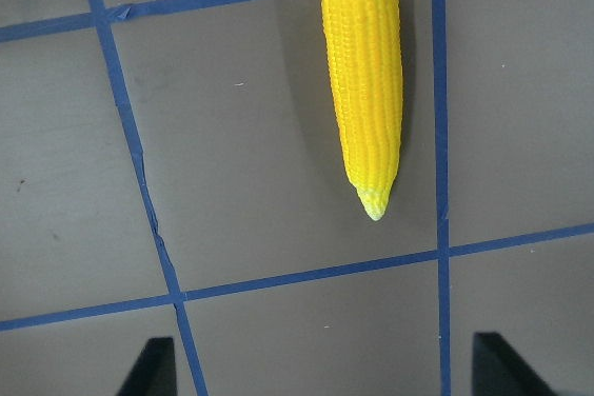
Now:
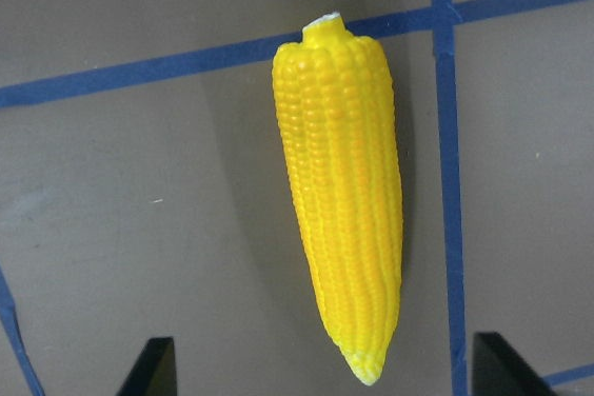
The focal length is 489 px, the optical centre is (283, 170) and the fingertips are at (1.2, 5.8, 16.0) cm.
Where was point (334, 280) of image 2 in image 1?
[355, 134]
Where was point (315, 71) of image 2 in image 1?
out of view
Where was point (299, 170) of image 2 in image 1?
[336, 58]
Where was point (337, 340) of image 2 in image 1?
[355, 182]
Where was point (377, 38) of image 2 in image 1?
out of view
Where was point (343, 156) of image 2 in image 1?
[365, 47]
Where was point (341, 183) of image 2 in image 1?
[362, 65]
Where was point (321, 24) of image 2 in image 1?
out of view
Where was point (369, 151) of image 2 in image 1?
[381, 45]
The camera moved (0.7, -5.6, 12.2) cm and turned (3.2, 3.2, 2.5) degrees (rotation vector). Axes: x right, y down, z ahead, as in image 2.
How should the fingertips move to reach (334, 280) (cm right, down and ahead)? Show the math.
In image 1: (355, 134)
Lens distortion: small
With the camera's turn undone = (355, 134) rotated by (-3.2, -3.2, -2.5) degrees = (326, 159)
Parallax in y = 159 − 280 = -121 px
Pixels from centre = 159 − 170 = -11 px
Depth = (focal length × move down − pixels from centre × move ahead) / parallax = (489 × (-5.6) − (-11) × 12.2) / (-121) = (-2738.4 − (-134.2)) / (-121) = -2604.2 / (-121) = 21.5 cm
Right of the camera = (x − centre x) × depth / focal length = (334 − 283) × 21.5 / 489 = 2.2 cm
Down from the camera = (y − centre y) × depth / focal length = (280 − 170) × 21.5 / 489 = 4.8 cm
Offset = (right, down, depth) − fingertips = (2.2, 4.8, 21.5) − (1.2, 5.8, 16.0) = (1.0, -1.0, 5.5) cm
Is that point where the fingertips would close? no
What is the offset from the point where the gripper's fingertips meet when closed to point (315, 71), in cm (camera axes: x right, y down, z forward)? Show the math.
In image 1: out of view, so can't triangulate
Depth ≈ 18.7 cm
Right of the camera = (x − centre x) × depth / focal length = (315 − 283) × 18.7 / 489 = 1.2 cm
Down from the camera = (y − centre y) × depth / focal length = (71 − 170) × 18.7 / 489 = -3.8 cm
Offset = (right, down, depth) − fingertips = (1.2, -3.8, 18.7) − (1.2, 5.8, 16.0) = (0.0, -9.6, 2.7) cm
Is that point where the fingertips would close? no
